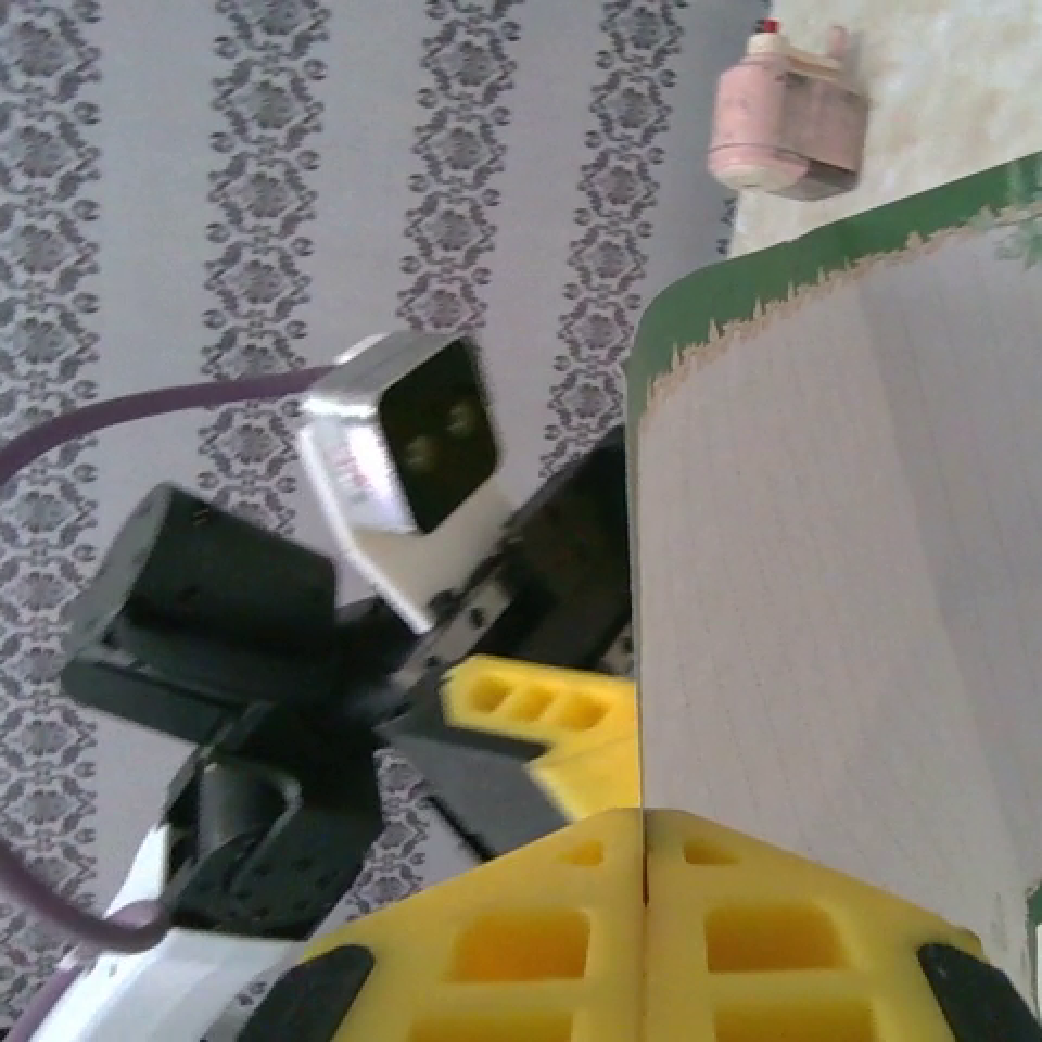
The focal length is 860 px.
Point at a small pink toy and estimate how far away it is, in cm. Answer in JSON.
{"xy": [791, 118], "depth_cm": 50.2}
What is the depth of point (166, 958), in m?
0.30
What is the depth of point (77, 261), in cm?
56.7
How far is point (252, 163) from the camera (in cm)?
59.3
